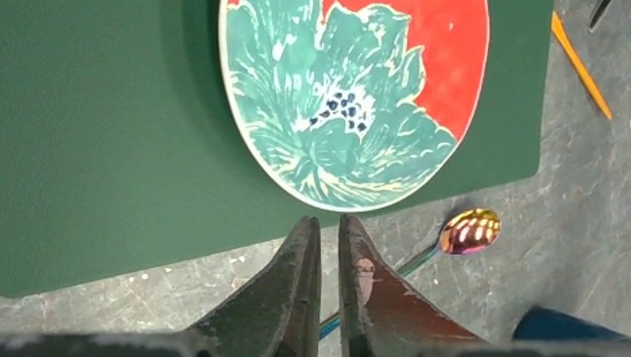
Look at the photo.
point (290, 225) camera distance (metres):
0.379
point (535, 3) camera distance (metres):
0.492
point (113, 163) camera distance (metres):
0.305
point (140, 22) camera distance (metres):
0.299
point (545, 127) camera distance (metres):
0.534
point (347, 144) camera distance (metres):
0.377
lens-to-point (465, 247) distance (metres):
0.469
